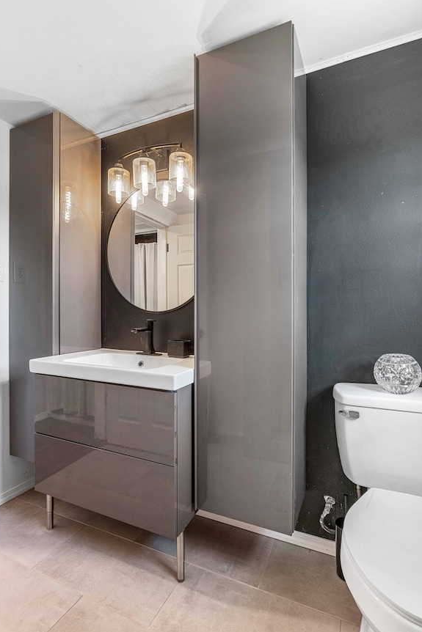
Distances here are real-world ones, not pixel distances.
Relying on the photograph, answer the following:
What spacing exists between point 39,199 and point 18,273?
0.45 m

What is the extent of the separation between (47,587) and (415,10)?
270 cm

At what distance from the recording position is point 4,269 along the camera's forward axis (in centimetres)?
200

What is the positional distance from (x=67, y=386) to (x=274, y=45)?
5.54 ft

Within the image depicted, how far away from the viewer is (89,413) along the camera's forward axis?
1517 mm

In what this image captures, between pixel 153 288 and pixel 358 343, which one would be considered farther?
pixel 153 288

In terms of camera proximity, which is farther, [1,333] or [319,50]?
[1,333]

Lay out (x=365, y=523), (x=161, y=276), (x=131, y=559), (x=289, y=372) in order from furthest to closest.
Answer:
(x=161, y=276) > (x=131, y=559) > (x=289, y=372) > (x=365, y=523)

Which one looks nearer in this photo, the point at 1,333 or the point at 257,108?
the point at 257,108

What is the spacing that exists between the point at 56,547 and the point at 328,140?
228cm

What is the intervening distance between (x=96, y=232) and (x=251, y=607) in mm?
2017

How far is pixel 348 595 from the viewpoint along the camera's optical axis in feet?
4.34

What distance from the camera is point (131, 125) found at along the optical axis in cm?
201

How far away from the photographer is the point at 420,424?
3.91ft

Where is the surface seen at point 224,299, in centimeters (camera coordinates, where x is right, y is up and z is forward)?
(5, 7, 138)

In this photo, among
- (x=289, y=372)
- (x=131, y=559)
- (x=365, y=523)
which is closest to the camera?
(x=365, y=523)

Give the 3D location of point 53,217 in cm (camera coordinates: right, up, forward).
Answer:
(-88, 56, 188)

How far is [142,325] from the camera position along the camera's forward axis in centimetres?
199

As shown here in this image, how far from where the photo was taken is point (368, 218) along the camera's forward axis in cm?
143

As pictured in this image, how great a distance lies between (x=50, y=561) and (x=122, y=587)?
0.39 meters

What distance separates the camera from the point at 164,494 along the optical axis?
52.9 inches

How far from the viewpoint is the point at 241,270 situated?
4.43 ft

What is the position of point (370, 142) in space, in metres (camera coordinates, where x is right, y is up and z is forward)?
(0.69, 0.75, 1.43)
